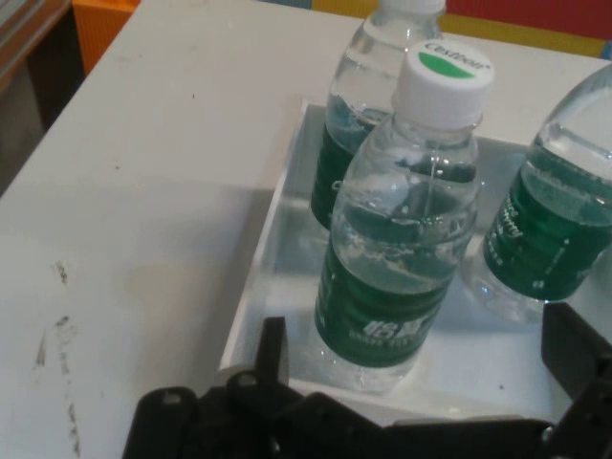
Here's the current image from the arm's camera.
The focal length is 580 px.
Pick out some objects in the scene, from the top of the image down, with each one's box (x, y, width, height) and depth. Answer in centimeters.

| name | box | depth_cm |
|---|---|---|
| green label water bottle | [311, 0, 135, 230] | 29.0 |
| green label water bottle | [313, 40, 180, 352] | 22.4 |
| green label water bottle | [470, 66, 142, 255] | 30.6 |
| white tray | [221, 102, 347, 323] | 33.7 |

